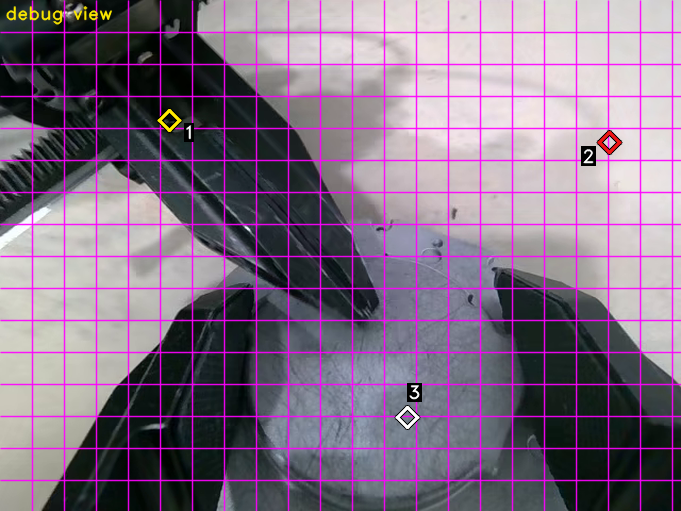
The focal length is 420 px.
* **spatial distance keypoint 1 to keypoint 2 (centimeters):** 17.8
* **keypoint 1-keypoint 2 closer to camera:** keypoint 1
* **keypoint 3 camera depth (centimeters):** 8.2
